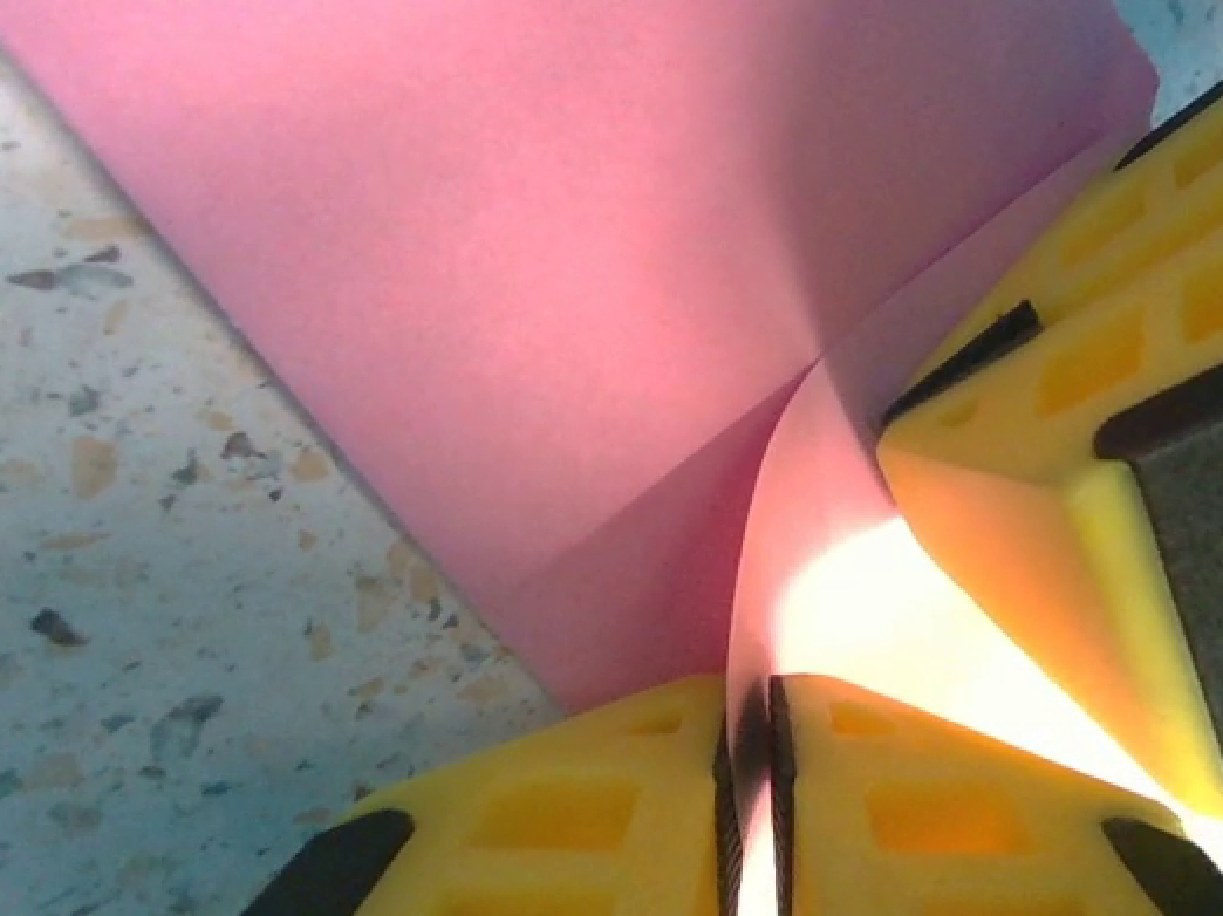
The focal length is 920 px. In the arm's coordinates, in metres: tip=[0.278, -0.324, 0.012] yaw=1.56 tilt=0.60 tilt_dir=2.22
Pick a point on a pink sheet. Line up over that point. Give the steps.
Pink sheet: at (542, 127)
Where the gripper would land: (754, 718)
Gap right in the image ≈ -0.021 m
Gap up in the image ≈ 0.057 m
Image right, in the arm's axes = (cos(yaw), sin(yaw)) = (cos(1.56), sin(1.56)) = (0.011, 1.000)
Image up, in the arm's axes = (-sin(yaw), cos(yaw)) = (-1.000, 0.011)
Move = gap right × image right + gap up × image up = -0.021 × (0.011, 1.000) + 0.057 × (-1.000, 0.011) = (-0.057, -0.020) m
Goal = tip + move = (0.278, -0.324) + (-0.057, -0.020) = (0.221, -0.344) m
Length of the move = √((-0.057)² + (-0.020)²) = 0.060 m
Lined up before the move (within 0.02 m)? 0.060 ≥ 0.02, so no
